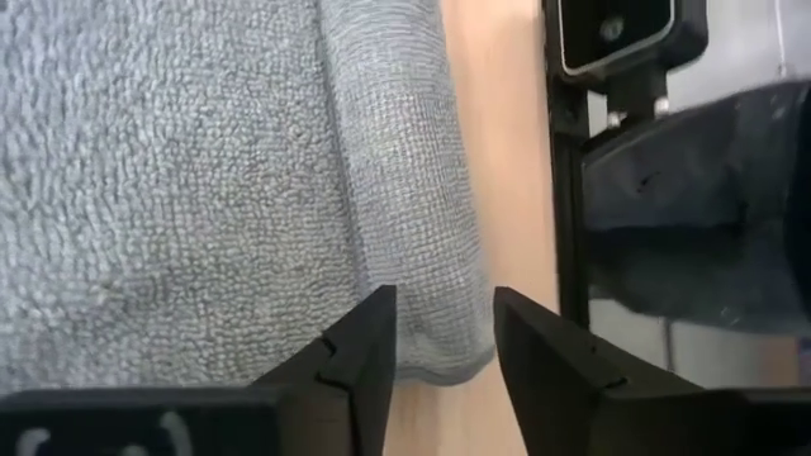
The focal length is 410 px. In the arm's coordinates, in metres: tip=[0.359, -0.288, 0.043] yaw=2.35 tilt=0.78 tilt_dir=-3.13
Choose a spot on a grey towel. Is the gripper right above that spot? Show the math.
Grey towel: at (235, 188)
Where the gripper would land: (443, 303)
Offset right in the picture ≈ -0.050 m
Offset up in the picture ≈ 0.030 m
Picture right, in the arm's axes = (cos(yaw), sin(yaw)) = (cos(2.35), sin(2.35)) = (-0.703, 0.711)
Picture up, in the arm's axes = (-sin(yaw), cos(yaw)) = (-0.711, -0.703)
Move = offset right × picture right + offset up × picture up = -0.050 × (-0.703, 0.711) + 0.030 × (-0.711, -0.703) = (0.014, -0.057) m
Target = tip + move = (0.359, -0.288) + (0.014, -0.057) = (0.373, -0.345) m
Length of the move = √(0.014² + (-0.057)²) = 0.059 m
Lined up (within 0.02 m)? 0.059 ≥ 0.02, so no
